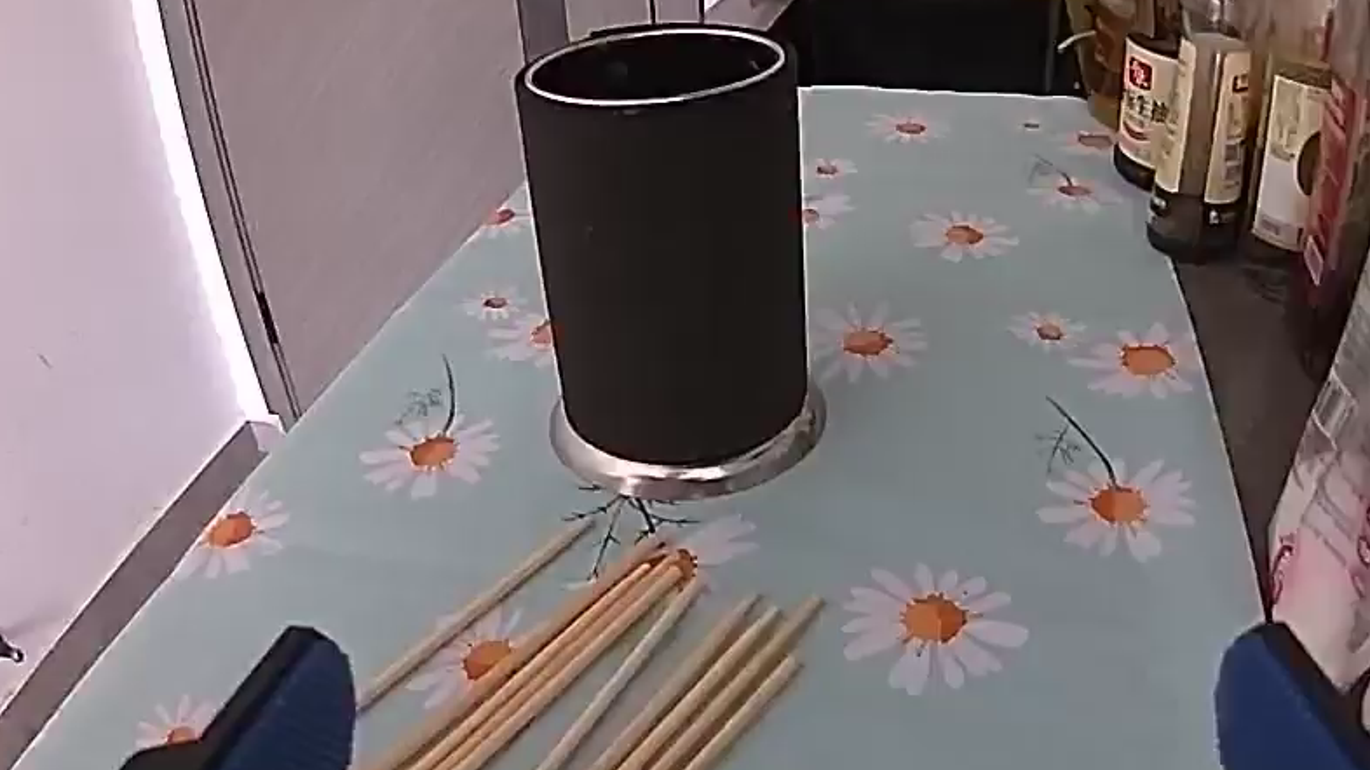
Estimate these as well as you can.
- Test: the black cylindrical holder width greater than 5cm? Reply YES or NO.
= YES
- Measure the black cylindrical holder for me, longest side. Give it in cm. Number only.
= 19.4
